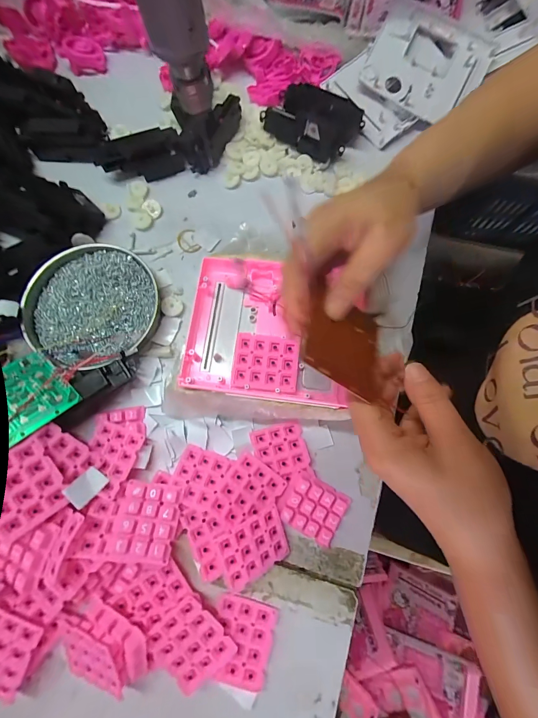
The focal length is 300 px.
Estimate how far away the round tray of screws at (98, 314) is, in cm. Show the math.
Opposite edges: (19, 306), (159, 306)
Real size ~ 14.9 cm
Size in the image = 159 - 19 = 140 px
Depth = focal length * real size / size in the image = 300 * 14.9 / 140 = 31.9 cm
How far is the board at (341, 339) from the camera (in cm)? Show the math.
Opposite edges: (320, 275), (375, 401)
Real size ~ 9.8 cm
Size in the image = sqrt((375 - 320)**2 + (401 - 275)**2) = 137 px
Depth = focal length * real size / size in the image = 300 * 9.8 / 137 = 21.5 cm
